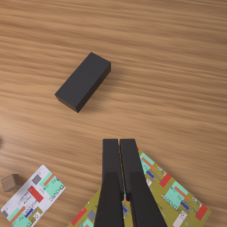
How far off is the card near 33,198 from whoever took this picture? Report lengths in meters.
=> 0.254 m.
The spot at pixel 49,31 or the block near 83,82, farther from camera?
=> The spot at pixel 49,31.
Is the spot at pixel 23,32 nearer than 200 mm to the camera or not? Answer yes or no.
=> No.
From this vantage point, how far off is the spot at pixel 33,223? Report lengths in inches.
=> 9.6 in.
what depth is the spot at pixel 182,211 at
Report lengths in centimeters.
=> 23.7 cm.
